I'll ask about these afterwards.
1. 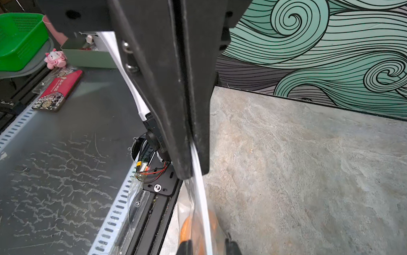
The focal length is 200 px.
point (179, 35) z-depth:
8 cm
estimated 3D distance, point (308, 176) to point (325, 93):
29 cm
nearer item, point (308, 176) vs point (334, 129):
Point (308, 176)
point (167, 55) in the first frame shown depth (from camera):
8 cm
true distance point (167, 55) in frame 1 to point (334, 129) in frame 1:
59 cm
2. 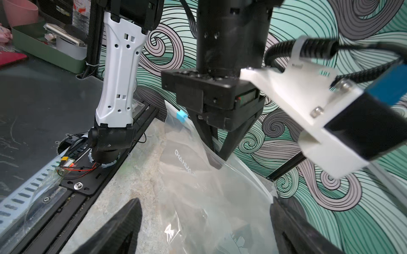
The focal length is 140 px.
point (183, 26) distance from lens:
50 cm
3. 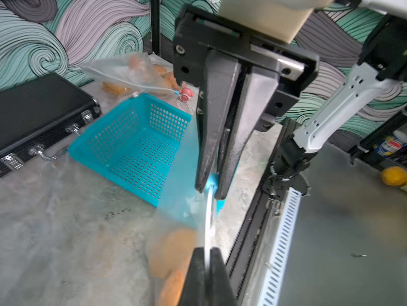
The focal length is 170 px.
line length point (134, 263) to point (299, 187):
51 cm
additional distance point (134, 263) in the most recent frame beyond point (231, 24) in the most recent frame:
25 cm
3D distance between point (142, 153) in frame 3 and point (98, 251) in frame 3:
25 cm
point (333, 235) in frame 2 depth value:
52 cm
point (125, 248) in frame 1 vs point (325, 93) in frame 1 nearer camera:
Point (125, 248) in frame 1
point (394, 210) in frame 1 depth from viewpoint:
41 cm
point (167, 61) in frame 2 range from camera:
56 cm
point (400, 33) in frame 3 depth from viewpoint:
28 cm
